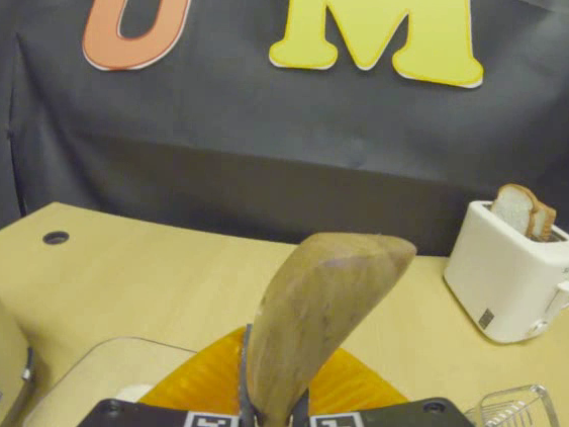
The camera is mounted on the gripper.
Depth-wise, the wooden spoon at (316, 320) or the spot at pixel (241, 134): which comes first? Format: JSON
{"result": "wooden spoon at (316, 320)"}
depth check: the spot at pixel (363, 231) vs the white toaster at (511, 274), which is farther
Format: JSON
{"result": "spot at pixel (363, 231)"}
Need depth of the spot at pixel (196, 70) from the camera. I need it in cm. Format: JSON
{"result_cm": 54.0}
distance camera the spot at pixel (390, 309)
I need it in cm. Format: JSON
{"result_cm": 45.7}
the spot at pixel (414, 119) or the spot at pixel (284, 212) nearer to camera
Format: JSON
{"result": "spot at pixel (414, 119)"}
